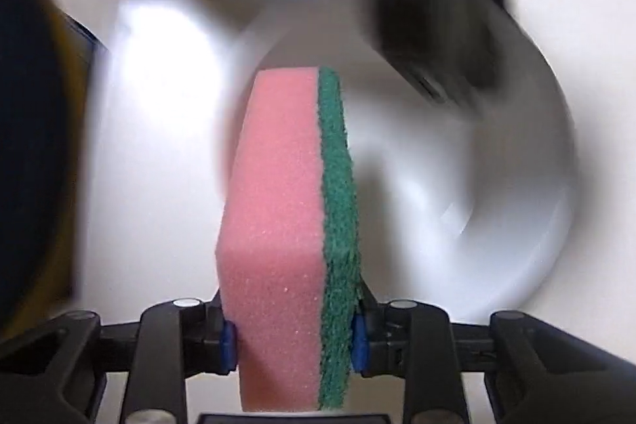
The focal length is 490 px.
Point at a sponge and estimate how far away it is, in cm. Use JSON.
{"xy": [287, 245], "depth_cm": 9.7}
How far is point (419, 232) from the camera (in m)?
0.270
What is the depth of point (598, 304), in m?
0.266
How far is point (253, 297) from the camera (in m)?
0.099
